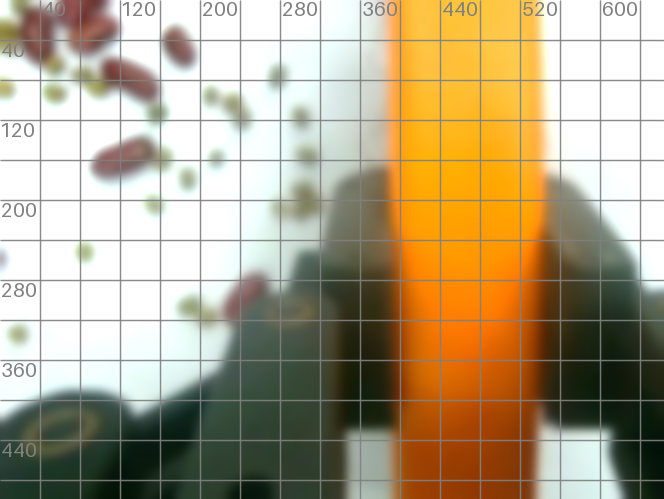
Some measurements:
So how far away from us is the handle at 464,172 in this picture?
The distance between the lens and the handle at 464,172 is 72 mm.
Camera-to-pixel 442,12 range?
The camera is separated from pixel 442,12 by 71 mm.
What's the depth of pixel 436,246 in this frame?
The range from the camera to pixel 436,246 is 79 mm.
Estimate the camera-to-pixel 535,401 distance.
The range from the camera to pixel 535,401 is 82 mm.
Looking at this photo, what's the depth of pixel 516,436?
From the viewpoint of this photo, pixel 516,436 is 80 mm away.
